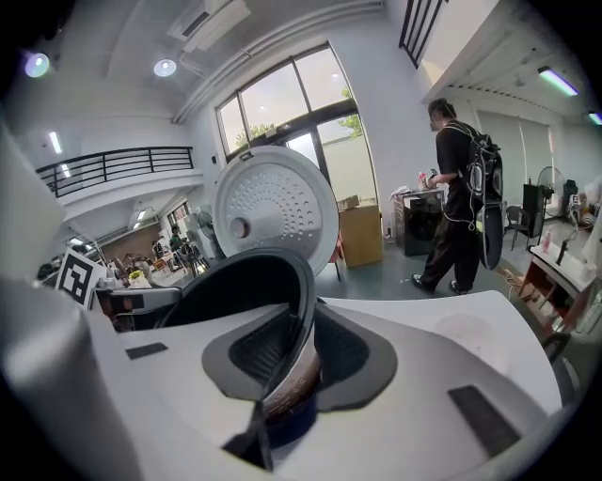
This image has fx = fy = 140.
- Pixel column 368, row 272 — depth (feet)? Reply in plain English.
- It's roughly 5.6 feet from the lens.
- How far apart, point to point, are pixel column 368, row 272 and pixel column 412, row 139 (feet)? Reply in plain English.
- Estimated: 7.7 feet.
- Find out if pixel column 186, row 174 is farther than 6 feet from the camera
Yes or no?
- Yes.
